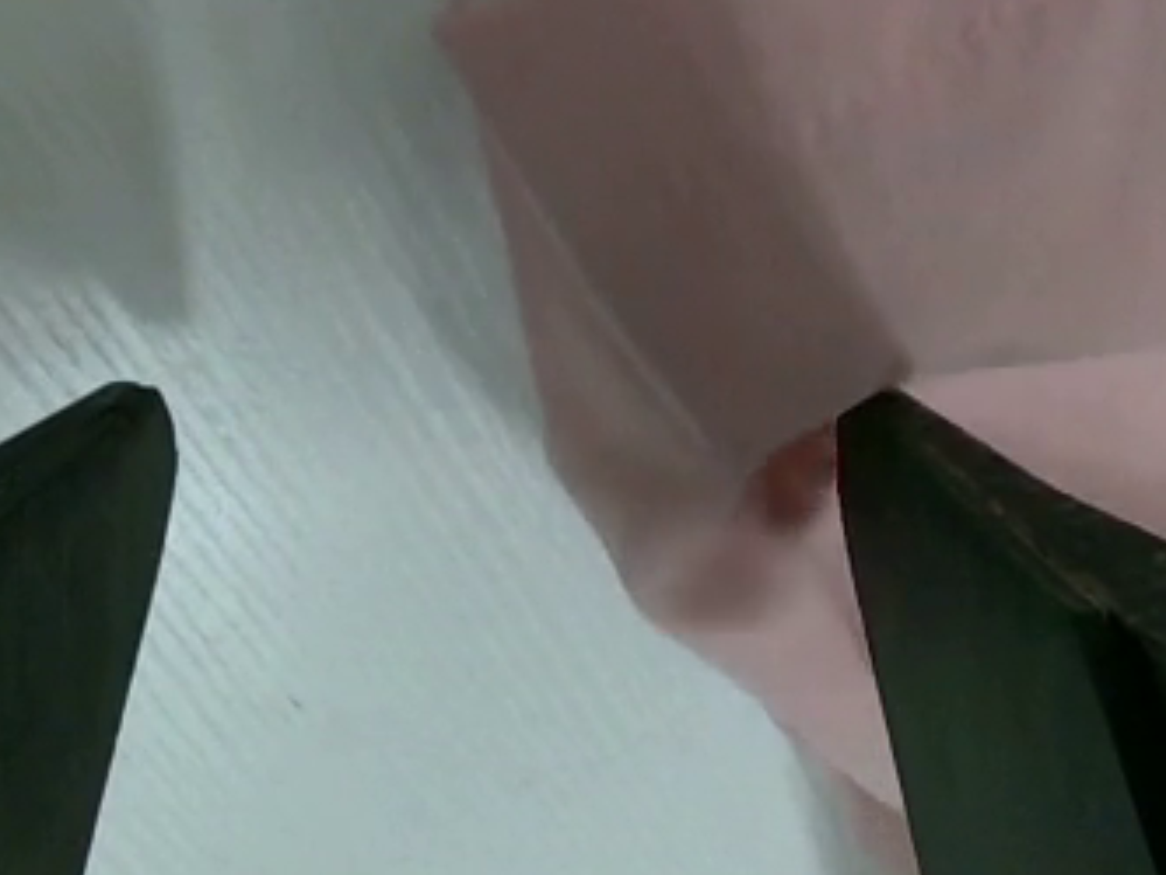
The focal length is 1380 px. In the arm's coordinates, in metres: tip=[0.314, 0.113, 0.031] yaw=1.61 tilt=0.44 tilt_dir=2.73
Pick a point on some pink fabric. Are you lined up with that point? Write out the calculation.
Pink fabric: at (1129, 57)
Where the gripper would land: (472, 320)
Error right in the image ≈ 0.067 m
Error up in the image ≈ 0.035 m
Image right, in the arm's axes = (cos(yaw), sin(yaw)) = (cos(1.61), sin(1.61)) = (-0.039, 0.999)
Image up, in the arm's axes = (-sin(yaw), cos(yaw)) = (-0.999, -0.039)
Move = error right × image right + error up × image up = 0.067 × (-0.039, 0.999) + 0.035 × (-0.999, -0.039) = (-0.038, 0.066) m
New position = tip + move = (0.314, 0.113) + (-0.038, 0.066) = (0.276, 0.179) m
Length of the move = √((-0.038)² + 0.066²) = 0.076 m
Lined up (within 0.02 m)? 0.076 ≥ 0.02, so no
